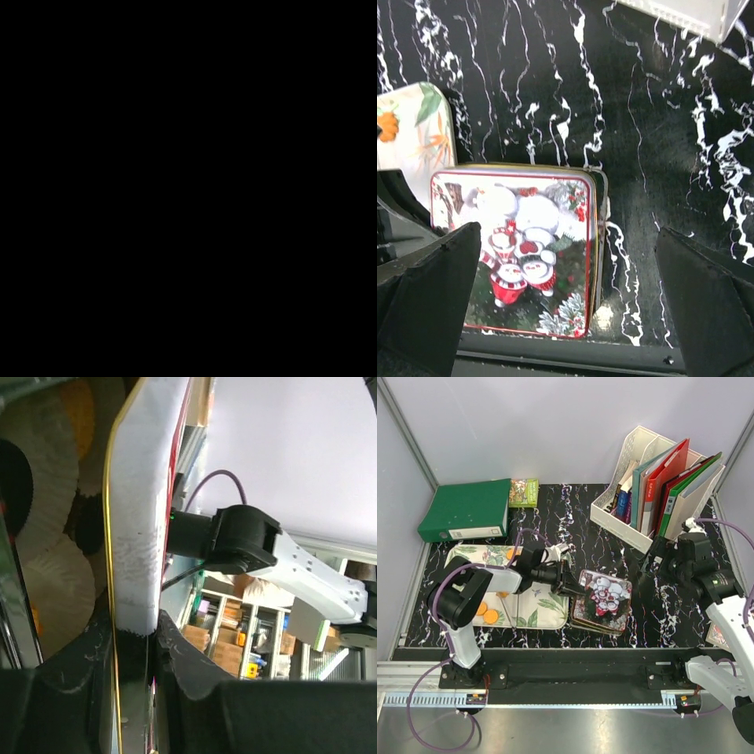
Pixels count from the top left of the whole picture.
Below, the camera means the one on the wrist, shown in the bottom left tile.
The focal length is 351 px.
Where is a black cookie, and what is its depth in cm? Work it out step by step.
Position in the image: (14, 476)
Edges: (9, 441), (21, 528)
Size in pixels = sqrt((21 - 9)**2 + (528 - 441)**2) = 88 px
Real size ~ 3.9 cm
Distance = focal length * real size / size in pixels = 351 * 3.9 / 88 = 15.6 cm
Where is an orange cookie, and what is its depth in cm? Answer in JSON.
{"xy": [78, 405], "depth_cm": 19.1}
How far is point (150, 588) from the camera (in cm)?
9.8
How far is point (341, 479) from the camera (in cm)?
68.4
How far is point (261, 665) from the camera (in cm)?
377.3
